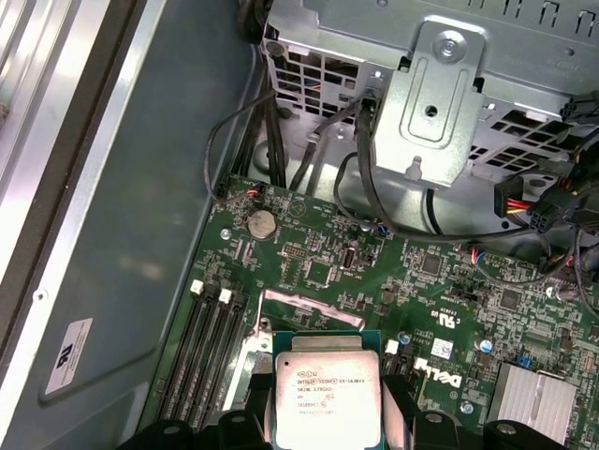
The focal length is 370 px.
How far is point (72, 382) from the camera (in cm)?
16.4
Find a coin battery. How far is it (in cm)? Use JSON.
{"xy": [262, 223], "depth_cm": 26.4}
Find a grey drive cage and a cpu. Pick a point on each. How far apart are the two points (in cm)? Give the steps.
Grey drive cage: at (440, 95), depth ≈ 18.9 cm
Cpu: at (327, 392), depth ≈ 15.0 cm
Difference in the image plane ≈ 14.8 cm
Depth difference = 18.9 - 15.0 = 3.9 cm
Distance = √(difference in the image plane² + depth difference²) = √(14.8² + 3.9²) = 15.3 cm
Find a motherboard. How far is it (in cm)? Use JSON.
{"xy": [375, 273], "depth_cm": 26.2}
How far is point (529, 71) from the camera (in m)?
0.188
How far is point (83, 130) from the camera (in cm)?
12.3
